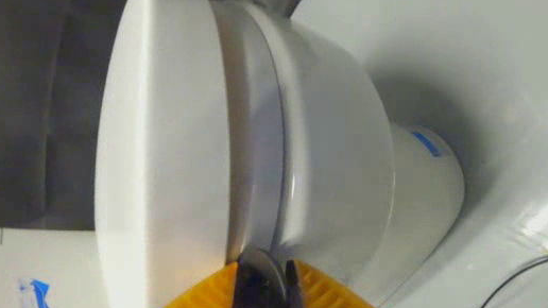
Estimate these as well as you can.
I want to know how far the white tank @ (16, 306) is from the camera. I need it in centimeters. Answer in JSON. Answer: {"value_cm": 33.9}
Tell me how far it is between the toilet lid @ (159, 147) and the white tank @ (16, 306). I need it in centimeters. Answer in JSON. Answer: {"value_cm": 46.7}
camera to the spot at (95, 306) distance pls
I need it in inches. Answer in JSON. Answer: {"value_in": 16.5}
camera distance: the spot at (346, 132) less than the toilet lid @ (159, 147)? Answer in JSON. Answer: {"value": false}
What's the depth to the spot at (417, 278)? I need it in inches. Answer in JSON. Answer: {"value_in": 20.3}
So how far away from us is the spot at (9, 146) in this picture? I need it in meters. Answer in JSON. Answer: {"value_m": 0.771}
